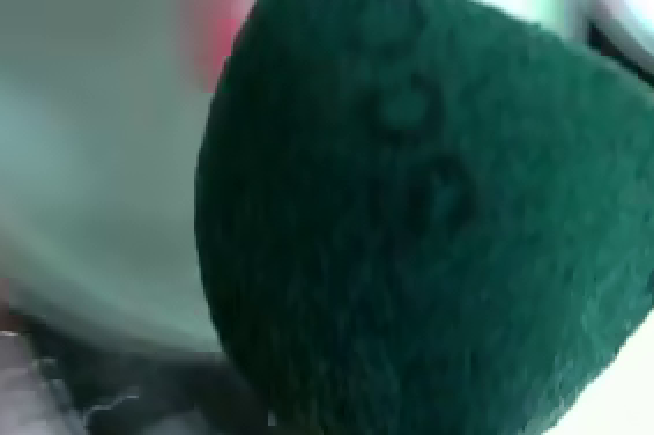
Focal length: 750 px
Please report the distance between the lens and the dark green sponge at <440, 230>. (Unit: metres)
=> 0.078 metres from the camera.
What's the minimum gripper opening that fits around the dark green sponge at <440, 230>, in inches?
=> My estimate is 2.2 inches.
